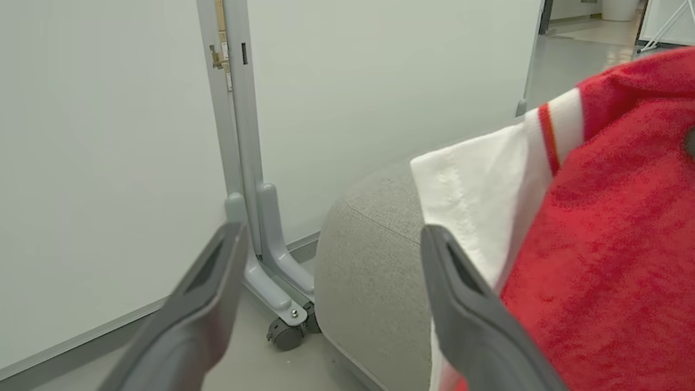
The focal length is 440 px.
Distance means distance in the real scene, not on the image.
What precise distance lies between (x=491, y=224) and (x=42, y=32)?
0.61 meters

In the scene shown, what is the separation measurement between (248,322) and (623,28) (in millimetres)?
4832

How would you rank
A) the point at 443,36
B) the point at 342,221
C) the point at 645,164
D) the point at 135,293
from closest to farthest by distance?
the point at 645,164
the point at 342,221
the point at 135,293
the point at 443,36

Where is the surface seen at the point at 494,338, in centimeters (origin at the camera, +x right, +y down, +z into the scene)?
(2.4, 2.4, 7.3)

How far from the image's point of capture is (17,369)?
63.3 centimetres

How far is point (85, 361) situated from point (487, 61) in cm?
115.9

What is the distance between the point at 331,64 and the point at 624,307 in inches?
30.93

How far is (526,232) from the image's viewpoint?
0.517ft

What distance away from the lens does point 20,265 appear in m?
0.59

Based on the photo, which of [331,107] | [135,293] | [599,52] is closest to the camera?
[135,293]

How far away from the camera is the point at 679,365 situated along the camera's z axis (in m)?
0.13

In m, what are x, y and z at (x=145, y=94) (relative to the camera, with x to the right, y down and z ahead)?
(-0.303, -0.152, 0.644)

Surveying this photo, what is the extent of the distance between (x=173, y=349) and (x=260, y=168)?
0.77m

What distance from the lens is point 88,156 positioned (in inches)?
24.19

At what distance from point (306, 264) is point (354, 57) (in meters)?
0.45

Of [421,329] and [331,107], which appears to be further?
[331,107]

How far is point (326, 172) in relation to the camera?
942mm

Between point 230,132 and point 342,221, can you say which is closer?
point 342,221

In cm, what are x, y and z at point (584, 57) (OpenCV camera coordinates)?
(169.7, -98.8, 323.6)

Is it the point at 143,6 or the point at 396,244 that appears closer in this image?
the point at 396,244

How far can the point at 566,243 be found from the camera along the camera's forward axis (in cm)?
14.6

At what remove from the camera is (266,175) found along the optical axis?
0.84m

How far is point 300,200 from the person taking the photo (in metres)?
0.92
